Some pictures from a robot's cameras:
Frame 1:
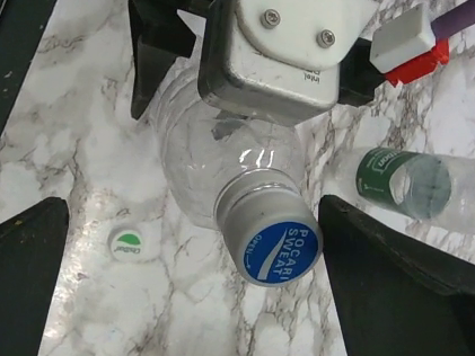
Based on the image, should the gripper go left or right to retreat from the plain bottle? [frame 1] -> left
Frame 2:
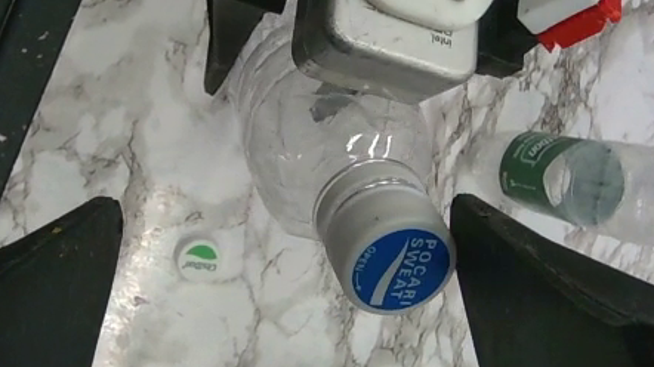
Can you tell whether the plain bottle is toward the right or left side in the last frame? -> right
